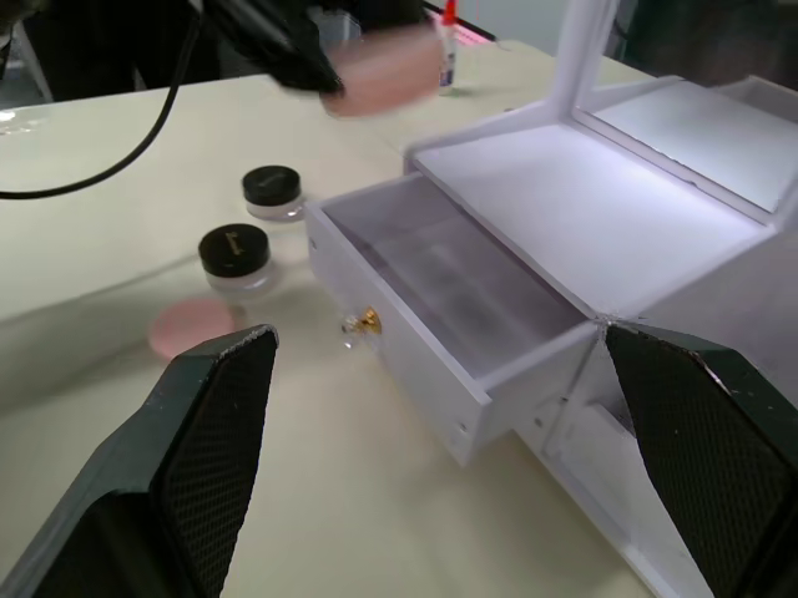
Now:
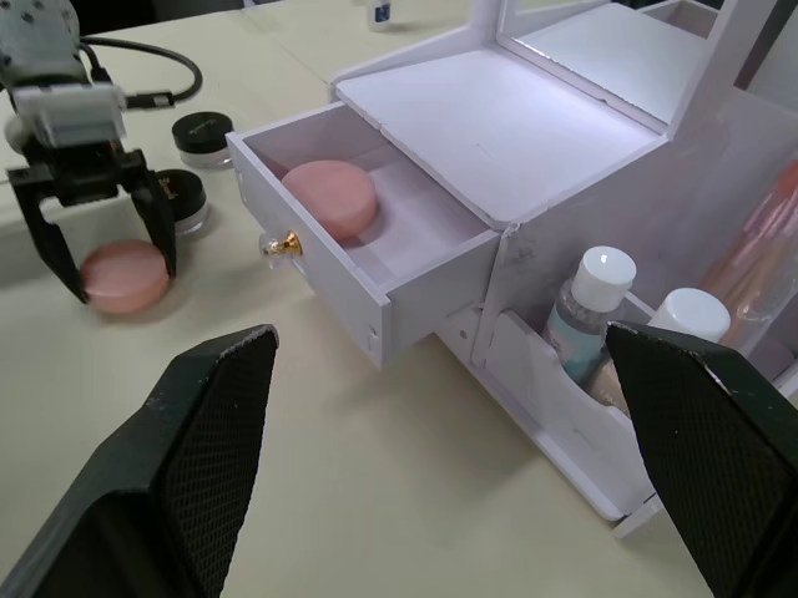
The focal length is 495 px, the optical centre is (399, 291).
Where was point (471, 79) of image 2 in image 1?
[553, 155]
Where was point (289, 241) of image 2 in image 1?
[368, 318]
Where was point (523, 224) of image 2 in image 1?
[625, 317]
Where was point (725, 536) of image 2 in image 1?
on the gripper
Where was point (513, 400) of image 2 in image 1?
[591, 497]
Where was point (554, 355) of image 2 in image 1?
hidden
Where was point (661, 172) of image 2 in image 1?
[763, 263]
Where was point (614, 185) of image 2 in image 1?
[718, 277]
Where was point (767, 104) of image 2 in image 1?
out of view
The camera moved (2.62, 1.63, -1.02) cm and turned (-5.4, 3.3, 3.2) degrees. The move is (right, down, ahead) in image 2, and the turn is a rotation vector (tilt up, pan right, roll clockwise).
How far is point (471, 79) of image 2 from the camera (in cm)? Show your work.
Match in image 1: (553, 155)
Lens distortion: small
With the camera's turn undone = (553, 155) rotated by (5.4, -3.3, -3.2) degrees = (517, 98)
Parallax in x = 517 - 471 = 46 px
Pixels from centre = 517 - 399 = 118 px
Depth = (focal length * move right - pixels from centre * move ahead) / parallax = (495 * 2.62 - 118 * (-1.02)) / 46 = (1296.9 - (-120.36)) / 46 = 1417.26 / 46 = 30.8 cm
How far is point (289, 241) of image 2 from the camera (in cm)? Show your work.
Match in image 1: (368, 318)
Lens distortion: small
With the camera's turn undone = (368, 318) rotated by (5.4, -3.3, -3.2) degrees = (340, 274)
Parallax in x = 340 - 289 = 51 px
Pixels from centre = 340 - 399 = -59 px
Depth = (focal length * move right - pixels from centre * move ahead) / parallax = (495 * 2.62 - (-59) * (-1.02)) / 51 = (1296.9 - 60.18) / 51 = 1236.72 / 51 = 24.2 cm
